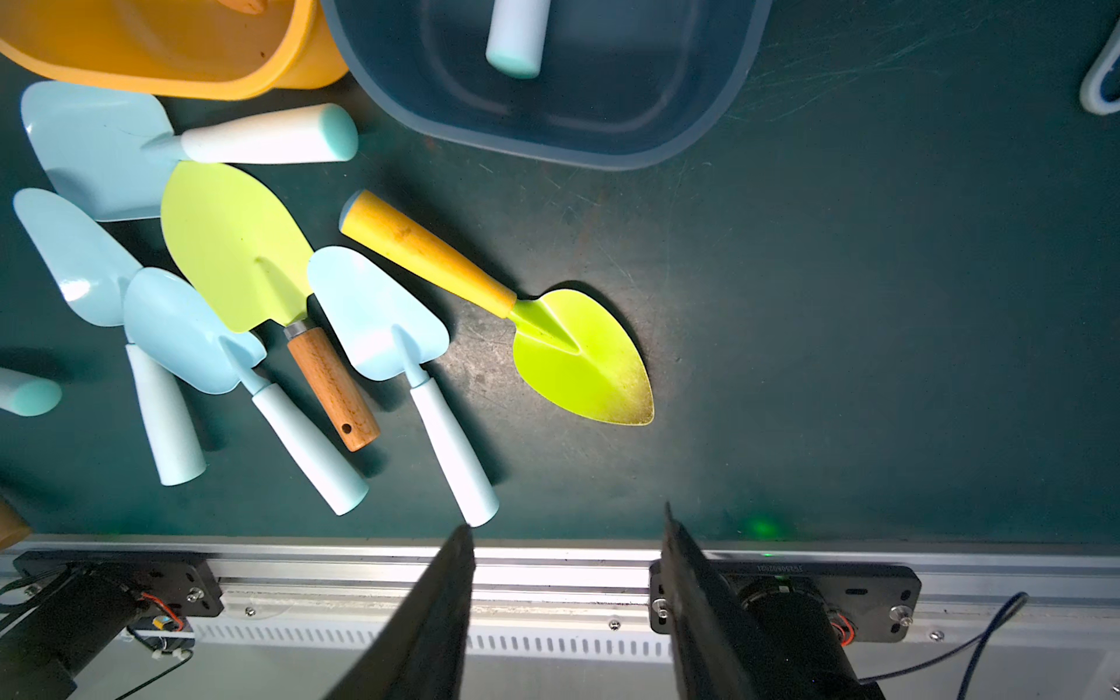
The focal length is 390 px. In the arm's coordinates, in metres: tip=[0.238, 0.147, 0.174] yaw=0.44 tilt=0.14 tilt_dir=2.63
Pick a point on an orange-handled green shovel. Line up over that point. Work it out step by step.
Orange-handled green shovel: at (577, 358)
Where the gripper would land: (591, 323)
Error right in the picture ~ -0.009 m
Error up in the picture ~ -0.023 m
Picture right, in the arm's axes = (cos(yaw), sin(yaw)) = (cos(0.44), sin(0.44)) = (0.905, 0.426)
Picture up, in the arm's axes = (-sin(yaw), cos(yaw)) = (-0.426, 0.905)
Move = error right * picture right + error up * picture up = -0.009 * (0.905, 0.426) + (-0.023) * (-0.426, 0.905) = (0.002, -0.025) m
Target = tip + move = (0.238, 0.147) + (0.002, -0.025) = (0.240, 0.122) m
Length of the move = sqrt(0.002**2 + (-0.025)**2) = 0.025 m
Lined up before moving (within 0.02 m)? 0.025 >= 0.02, so no
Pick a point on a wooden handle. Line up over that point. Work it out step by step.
Wooden handle: at (371, 222)
Where the gripper would land: (591, 323)
Error right in the picture ~ -0.117 m
Error up in the picture ~ 0.059 m
Picture right, in the arm's axes = (cos(yaw), sin(yaw)) = (cos(0.44), sin(0.44)) = (0.905, 0.426)
Picture up, in the arm's axes = (-sin(yaw), cos(yaw)) = (-0.426, 0.905)
Move = error right * picture right + error up * picture up = -0.117 * (0.905, 0.426) + 0.059 * (-0.426, 0.905) = (-0.131, 0.004) m
Target = tip + move = (0.238, 0.147) + (-0.131, 0.004) = (0.107, 0.151) m
Length of the move = sqrt((-0.131)**2 + 0.004**2) = 0.131 m
Lined up before moving (within 0.02 m)? 0.131 >= 0.02, so no
